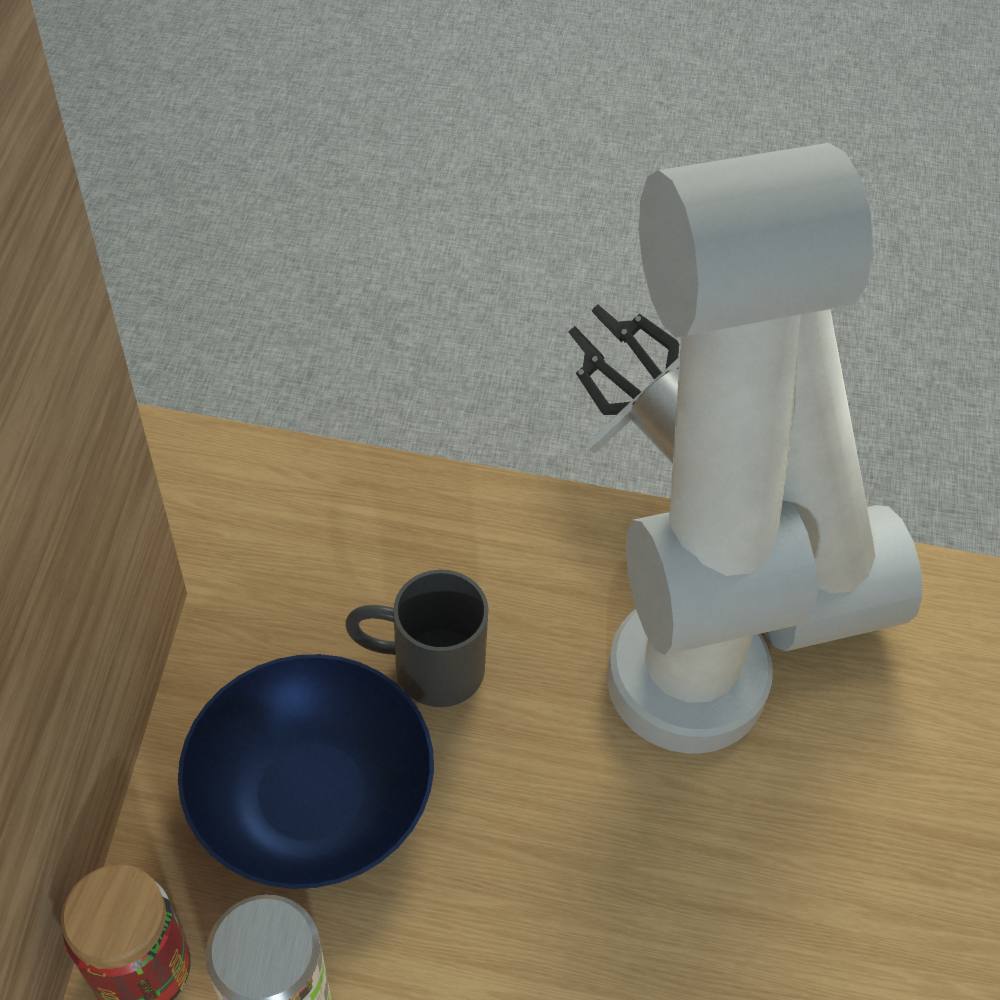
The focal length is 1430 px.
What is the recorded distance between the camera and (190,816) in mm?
955

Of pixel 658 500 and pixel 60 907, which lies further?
pixel 658 500

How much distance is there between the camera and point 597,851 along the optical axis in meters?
0.999

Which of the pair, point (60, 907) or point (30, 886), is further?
point (60, 907)

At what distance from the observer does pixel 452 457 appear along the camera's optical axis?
85.56 inches

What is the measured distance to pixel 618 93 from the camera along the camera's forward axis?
105.89 inches

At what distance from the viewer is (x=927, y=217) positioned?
8.278 ft

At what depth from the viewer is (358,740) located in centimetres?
103.4

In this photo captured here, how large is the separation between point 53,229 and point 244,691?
0.396m

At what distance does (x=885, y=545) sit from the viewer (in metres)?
1.034

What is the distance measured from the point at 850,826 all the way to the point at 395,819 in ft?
1.059

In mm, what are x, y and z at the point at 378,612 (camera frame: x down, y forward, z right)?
(80, 1020, -87)

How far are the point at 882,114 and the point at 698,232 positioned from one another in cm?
212.4

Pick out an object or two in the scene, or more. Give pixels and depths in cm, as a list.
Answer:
- mug [435, 623]: 108.5 cm

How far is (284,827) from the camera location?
3.268ft

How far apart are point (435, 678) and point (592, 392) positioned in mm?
269

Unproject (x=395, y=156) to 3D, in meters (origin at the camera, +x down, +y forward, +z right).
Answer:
(-0.616, 2.564, -0.187)

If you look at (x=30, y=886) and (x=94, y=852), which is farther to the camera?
(x=94, y=852)
